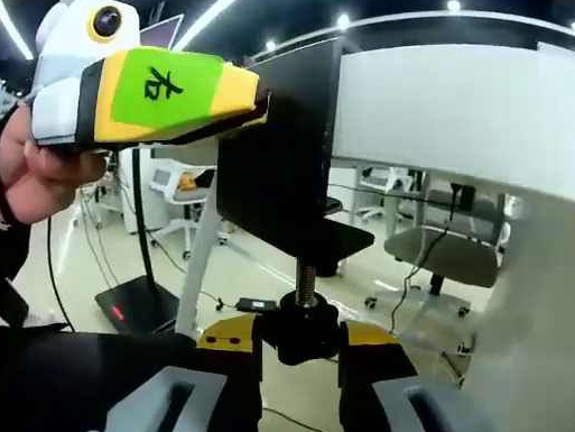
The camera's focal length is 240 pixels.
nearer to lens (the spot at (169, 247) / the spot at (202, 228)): the spot at (202, 228)
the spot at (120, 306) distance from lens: 77.9cm
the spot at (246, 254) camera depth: 167.2cm
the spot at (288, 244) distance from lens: 6.1cm
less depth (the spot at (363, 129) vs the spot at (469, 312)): the spot at (363, 129)
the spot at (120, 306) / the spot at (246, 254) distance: 99.7cm
